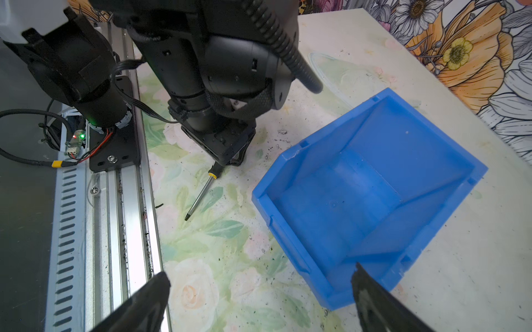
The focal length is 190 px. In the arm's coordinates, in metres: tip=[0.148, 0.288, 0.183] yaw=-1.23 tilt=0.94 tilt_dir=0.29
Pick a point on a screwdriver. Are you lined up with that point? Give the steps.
Screwdriver: pixel (215, 172)
Going straight down, the gripper lands at: (249, 278)
Error right in the image ~ -0.059 m
Error up in the image ~ 0.142 m
Image right, in the arm's axes = (cos(yaw), sin(yaw)) = (cos(-1.23), sin(-1.23)) = (0.334, -0.942)
Image up, in the arm's axes = (-sin(yaw), cos(yaw)) = (0.942, 0.334)
Move = error right * image right + error up * image up = -0.059 * (0.334, -0.942) + 0.142 * (0.942, 0.334) = (0.114, 0.103) m
Target = tip + move = (0.148, 0.288) + (0.114, 0.103) = (0.262, 0.391) m
Distance to move = sqrt(0.114**2 + 0.103**2) = 0.154 m
Lined up (within 0.02 m)? 0.154 >= 0.02, so no
